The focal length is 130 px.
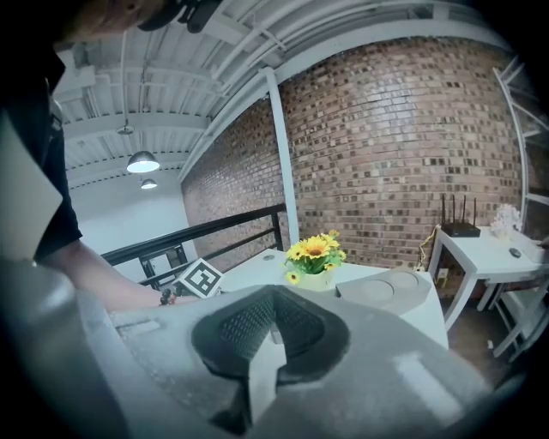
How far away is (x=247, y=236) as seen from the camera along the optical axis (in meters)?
2.074

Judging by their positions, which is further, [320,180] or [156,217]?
[156,217]

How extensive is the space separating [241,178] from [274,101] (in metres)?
1.111

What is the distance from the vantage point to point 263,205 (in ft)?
5.466

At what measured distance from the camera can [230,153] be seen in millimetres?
1878

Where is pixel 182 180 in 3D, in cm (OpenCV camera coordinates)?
(-352.7, -149.1, 418.6)

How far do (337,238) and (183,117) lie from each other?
3.167 metres

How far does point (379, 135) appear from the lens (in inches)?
27.76

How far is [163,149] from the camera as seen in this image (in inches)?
105.34

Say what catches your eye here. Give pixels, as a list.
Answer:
- box (390,294)

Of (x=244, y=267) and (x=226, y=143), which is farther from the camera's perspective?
(x=226, y=143)

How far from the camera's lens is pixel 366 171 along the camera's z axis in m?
0.850

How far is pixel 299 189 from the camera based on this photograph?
4.167 feet

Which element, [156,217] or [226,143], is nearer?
[226,143]

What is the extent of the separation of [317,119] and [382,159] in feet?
2.119

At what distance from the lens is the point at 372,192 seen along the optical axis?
2.812 feet

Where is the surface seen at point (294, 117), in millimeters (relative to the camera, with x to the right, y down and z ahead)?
(190, -1016, 1090)

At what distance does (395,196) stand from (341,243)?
60.3 cm
